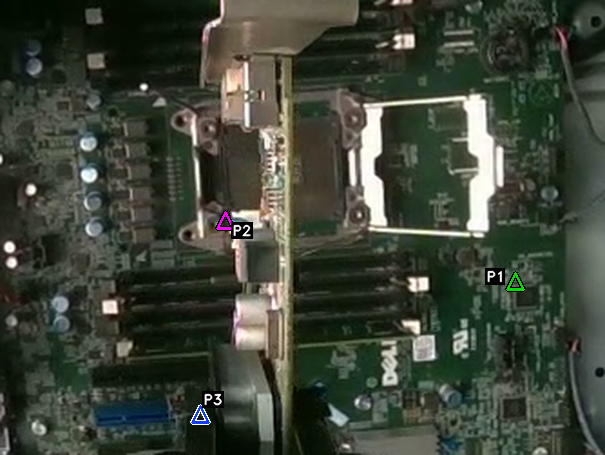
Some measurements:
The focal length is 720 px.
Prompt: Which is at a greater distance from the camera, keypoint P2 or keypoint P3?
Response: keypoint P2

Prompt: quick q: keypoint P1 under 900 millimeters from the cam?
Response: Yes.

